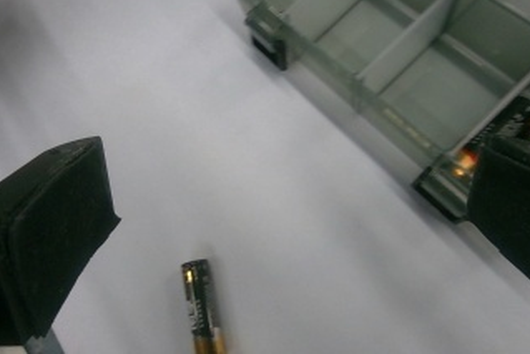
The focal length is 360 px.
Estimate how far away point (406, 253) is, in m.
0.170
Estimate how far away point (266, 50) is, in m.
0.198
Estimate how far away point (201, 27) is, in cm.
22.8
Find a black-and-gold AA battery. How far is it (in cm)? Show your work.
Position in the image: (200, 313)
Edge pixels: (189, 310), (215, 305)
Apparent size = √((215 - 189)² + (310 - 305)²) = 26 px
Real size ≈ 1.3 cm
Distance from the camera = focal length · real size / apparent size = 360 · 1.3 / 26 = 18.0 cm
